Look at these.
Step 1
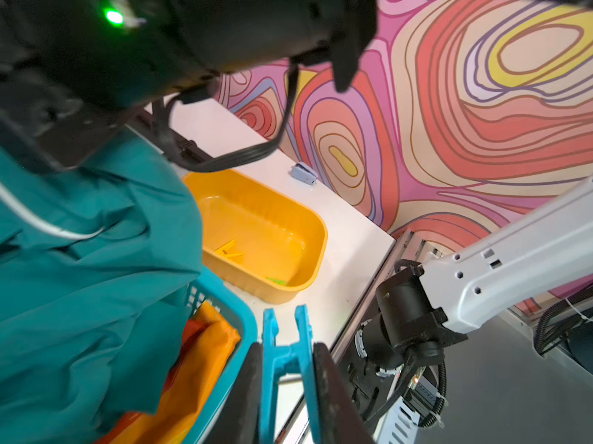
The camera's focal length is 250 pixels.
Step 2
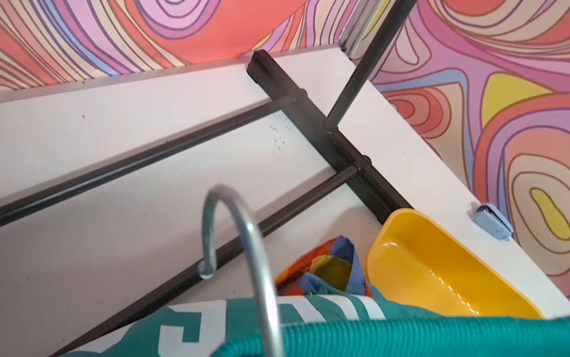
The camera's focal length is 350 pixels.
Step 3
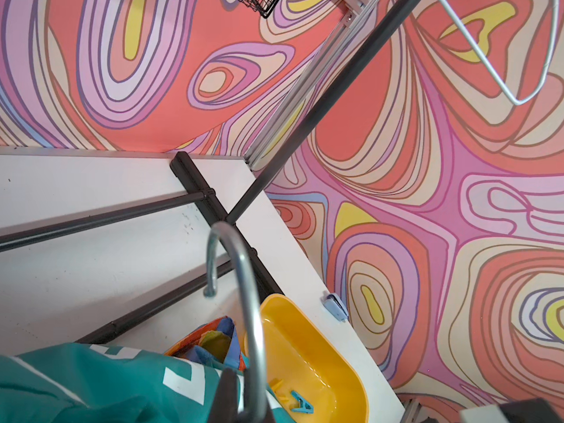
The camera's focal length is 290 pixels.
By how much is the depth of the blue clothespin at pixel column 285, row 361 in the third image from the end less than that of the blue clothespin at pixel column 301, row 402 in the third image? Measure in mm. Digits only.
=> 416
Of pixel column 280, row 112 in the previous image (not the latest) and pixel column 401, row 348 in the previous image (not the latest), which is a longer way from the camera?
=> pixel column 280, row 112 in the previous image (not the latest)
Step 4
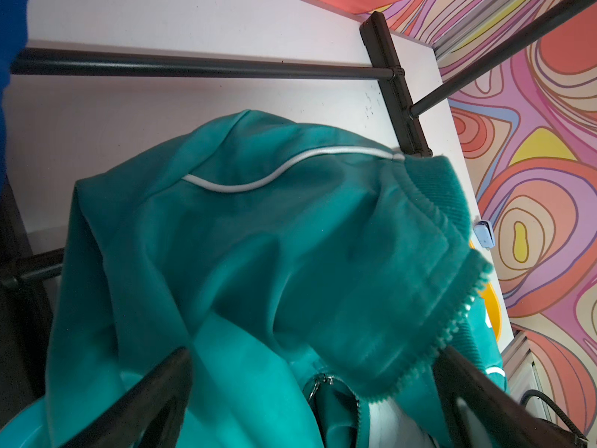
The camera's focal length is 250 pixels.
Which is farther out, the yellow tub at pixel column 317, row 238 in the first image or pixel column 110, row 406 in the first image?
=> yellow tub at pixel column 317, row 238 in the first image
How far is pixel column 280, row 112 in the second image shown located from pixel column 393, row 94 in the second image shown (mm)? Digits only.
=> 337
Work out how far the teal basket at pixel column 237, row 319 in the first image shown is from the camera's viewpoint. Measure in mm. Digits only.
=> 238
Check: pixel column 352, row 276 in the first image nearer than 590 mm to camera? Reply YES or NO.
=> YES
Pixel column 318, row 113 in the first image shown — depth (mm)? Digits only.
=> 610
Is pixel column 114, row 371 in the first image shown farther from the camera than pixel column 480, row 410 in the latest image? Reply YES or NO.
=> YES
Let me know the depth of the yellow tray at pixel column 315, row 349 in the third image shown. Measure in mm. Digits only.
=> 555
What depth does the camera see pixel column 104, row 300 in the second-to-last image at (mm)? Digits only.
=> 384
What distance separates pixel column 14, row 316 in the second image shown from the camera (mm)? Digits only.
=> 316
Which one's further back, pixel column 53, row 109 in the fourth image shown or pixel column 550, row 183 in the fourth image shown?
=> pixel column 550, row 183 in the fourth image shown
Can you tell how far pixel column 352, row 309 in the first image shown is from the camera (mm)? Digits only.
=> 410
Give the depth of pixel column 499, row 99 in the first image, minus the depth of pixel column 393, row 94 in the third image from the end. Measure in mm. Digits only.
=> -434
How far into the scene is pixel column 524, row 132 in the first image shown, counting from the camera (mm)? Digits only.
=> 413
